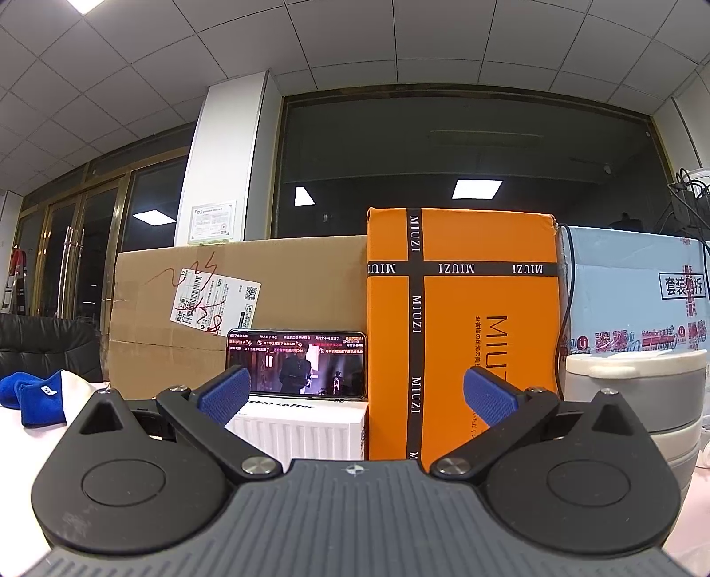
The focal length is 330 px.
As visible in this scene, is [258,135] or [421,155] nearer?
[258,135]

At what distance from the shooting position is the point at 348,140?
9.279ft

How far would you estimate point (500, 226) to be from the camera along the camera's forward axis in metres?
0.32

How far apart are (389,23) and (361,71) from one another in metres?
0.51

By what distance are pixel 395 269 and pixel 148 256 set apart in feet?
1.25

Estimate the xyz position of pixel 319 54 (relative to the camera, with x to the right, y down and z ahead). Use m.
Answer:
(-0.254, -1.614, 1.858)

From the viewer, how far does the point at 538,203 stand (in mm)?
3267

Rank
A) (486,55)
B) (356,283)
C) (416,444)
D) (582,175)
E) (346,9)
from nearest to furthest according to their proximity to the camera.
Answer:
(416,444) < (356,283) < (346,9) < (486,55) < (582,175)

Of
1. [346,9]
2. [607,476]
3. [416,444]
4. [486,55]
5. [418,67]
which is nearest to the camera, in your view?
[607,476]

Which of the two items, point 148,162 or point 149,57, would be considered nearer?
point 149,57

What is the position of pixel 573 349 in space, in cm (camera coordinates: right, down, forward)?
(23.9, 6.6, 30.6)

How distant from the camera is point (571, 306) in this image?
31.4 cm

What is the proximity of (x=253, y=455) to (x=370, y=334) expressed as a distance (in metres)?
0.26

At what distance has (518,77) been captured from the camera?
6.291 ft

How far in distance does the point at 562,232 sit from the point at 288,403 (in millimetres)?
358

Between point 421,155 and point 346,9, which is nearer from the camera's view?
point 346,9

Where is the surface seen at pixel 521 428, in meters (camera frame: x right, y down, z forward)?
(0.043, 0.036, 0.074)

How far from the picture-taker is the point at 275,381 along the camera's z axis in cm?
36.2

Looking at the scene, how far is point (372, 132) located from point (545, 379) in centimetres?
283.5

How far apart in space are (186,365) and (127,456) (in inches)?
15.67

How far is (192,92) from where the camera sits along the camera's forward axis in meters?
2.07

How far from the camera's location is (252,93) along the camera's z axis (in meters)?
1.95

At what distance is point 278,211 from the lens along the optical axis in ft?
7.59
